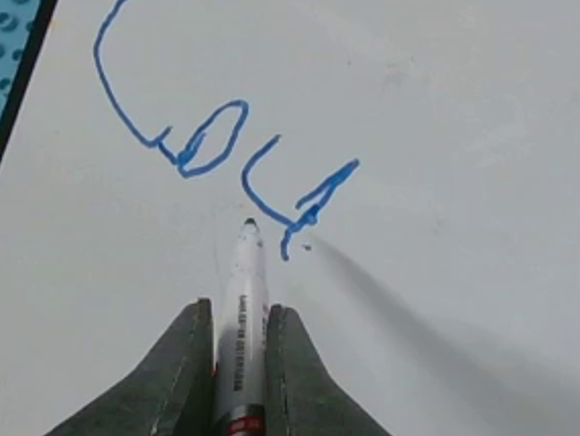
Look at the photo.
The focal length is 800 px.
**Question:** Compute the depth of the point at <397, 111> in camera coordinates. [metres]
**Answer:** 0.214 m

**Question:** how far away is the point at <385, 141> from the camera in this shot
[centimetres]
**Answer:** 21.7 cm

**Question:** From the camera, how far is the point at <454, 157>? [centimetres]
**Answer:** 21.0 cm

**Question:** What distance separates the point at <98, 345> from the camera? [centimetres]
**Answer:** 27.0 cm

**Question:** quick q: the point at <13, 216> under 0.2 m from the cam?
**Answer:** No

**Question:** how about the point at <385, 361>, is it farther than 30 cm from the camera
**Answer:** No

